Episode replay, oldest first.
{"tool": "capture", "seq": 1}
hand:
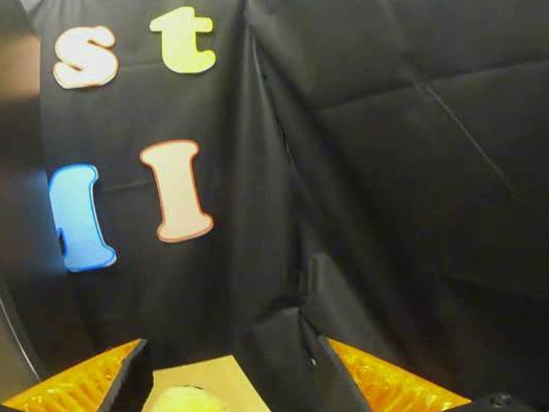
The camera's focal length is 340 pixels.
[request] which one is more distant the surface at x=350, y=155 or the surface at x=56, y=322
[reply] The surface at x=350, y=155
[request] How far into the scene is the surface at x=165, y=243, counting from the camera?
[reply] 85.4 cm
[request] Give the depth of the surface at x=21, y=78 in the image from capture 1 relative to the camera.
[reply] 38.0 cm
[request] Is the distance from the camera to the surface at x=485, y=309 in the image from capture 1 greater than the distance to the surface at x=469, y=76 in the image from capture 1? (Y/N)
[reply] Y
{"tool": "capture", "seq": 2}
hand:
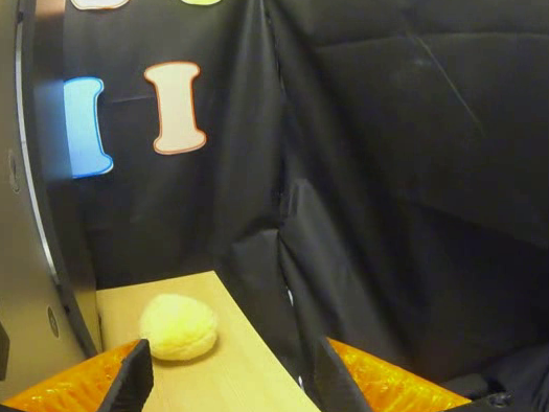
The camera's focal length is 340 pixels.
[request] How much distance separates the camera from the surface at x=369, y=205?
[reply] 74.4 cm
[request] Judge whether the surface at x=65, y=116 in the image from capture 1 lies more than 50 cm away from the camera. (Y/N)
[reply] Y
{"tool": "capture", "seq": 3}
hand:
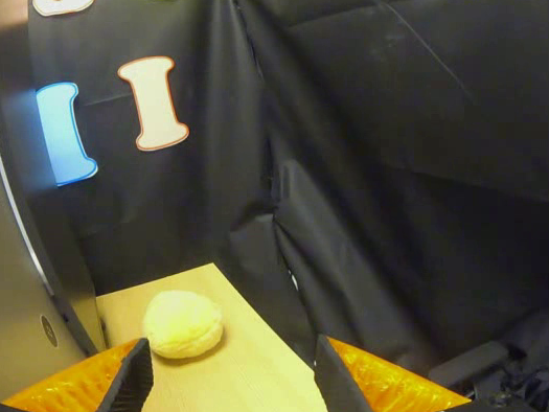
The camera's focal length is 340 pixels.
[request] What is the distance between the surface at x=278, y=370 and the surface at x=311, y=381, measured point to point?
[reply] 6.9 cm
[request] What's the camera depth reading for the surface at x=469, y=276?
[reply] 56.1 cm
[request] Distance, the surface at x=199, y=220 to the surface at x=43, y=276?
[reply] 68.3 cm
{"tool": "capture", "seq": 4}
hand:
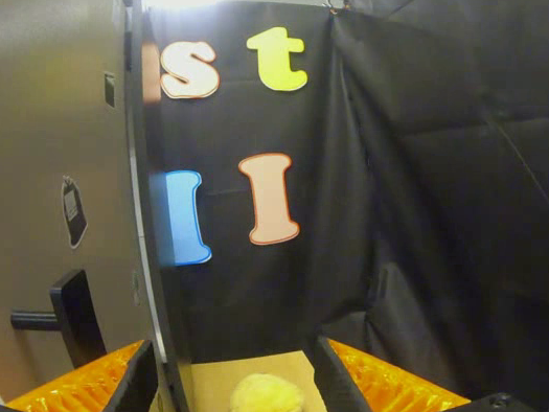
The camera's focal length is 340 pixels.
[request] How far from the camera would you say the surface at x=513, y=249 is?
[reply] 49.1 cm
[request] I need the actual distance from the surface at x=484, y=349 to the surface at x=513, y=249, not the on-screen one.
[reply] 27.9 cm
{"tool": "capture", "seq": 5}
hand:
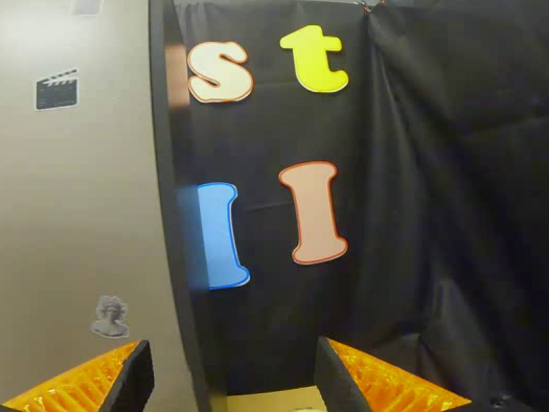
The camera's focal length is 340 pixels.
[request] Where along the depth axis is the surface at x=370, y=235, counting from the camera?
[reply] 91.0 cm
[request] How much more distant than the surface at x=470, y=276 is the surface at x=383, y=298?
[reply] 18.9 cm
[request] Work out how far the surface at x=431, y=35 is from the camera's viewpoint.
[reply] 66.1 cm
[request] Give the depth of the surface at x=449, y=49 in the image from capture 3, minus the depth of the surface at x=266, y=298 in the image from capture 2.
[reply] -64.5 cm
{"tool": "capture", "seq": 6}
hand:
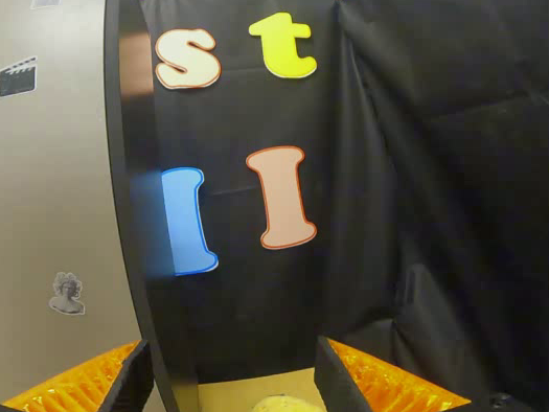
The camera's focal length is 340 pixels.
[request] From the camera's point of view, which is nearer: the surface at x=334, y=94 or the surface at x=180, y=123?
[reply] The surface at x=180, y=123
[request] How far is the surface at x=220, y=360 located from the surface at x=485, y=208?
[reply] 77.3 cm
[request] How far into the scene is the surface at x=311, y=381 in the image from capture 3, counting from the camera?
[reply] 54.7 cm
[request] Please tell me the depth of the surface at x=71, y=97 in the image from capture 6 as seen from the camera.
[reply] 26.1 cm
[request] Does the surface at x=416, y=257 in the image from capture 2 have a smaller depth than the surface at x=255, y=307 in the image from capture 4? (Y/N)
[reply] Y
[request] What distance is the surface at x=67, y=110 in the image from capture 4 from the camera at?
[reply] 20.0 cm
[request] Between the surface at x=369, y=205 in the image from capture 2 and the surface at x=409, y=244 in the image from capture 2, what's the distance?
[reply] 14.3 cm
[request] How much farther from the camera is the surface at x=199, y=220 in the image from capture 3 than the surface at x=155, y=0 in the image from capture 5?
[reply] 73.5 cm
